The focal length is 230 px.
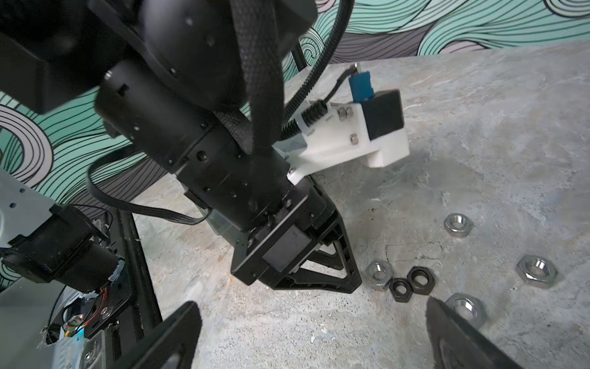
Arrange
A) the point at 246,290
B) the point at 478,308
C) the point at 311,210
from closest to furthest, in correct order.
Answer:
the point at 311,210 < the point at 478,308 < the point at 246,290

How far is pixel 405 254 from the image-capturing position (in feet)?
0.764

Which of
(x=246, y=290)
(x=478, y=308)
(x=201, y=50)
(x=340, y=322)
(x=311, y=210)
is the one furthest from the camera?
(x=246, y=290)

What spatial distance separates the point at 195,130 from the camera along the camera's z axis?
12.6 cm

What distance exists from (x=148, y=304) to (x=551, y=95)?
631mm

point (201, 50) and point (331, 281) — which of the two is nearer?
point (201, 50)

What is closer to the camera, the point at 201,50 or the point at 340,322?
the point at 201,50

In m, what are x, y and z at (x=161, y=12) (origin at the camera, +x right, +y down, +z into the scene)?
(-0.051, -0.062, 0.091)

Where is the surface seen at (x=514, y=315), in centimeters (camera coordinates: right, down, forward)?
(17.0, 9.5, 16.4)

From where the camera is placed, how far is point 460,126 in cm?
32.2

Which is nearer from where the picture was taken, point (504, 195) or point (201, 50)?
point (201, 50)

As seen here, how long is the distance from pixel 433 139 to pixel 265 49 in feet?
1.101

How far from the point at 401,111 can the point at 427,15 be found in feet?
1.741

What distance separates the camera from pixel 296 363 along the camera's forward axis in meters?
0.211

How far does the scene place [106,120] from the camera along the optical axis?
4.99 inches

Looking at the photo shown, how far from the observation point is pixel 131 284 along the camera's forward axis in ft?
1.231

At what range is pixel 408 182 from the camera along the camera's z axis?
293 millimetres

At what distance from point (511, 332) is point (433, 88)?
0.394 m

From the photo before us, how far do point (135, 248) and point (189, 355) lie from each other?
0.459 m

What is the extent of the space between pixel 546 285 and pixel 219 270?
1.143 feet

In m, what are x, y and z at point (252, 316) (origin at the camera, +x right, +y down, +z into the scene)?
(-0.046, 0.138, 0.261)

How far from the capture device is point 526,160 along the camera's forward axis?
0.243 metres

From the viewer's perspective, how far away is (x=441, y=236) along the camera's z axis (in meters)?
0.228
